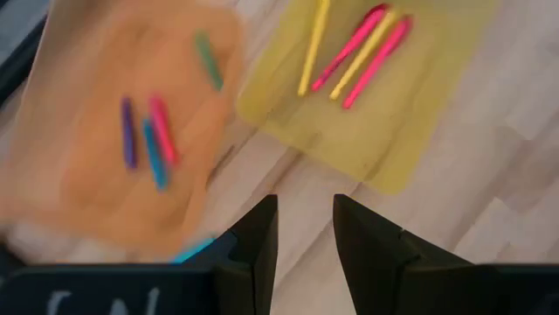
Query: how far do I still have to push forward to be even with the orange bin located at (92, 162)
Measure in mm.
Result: 217 mm
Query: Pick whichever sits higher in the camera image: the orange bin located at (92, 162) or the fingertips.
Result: The orange bin located at (92, 162)
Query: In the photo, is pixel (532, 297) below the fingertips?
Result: Yes
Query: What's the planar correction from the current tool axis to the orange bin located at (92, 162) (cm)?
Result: Left: 23.8 cm / down: 6.1 cm
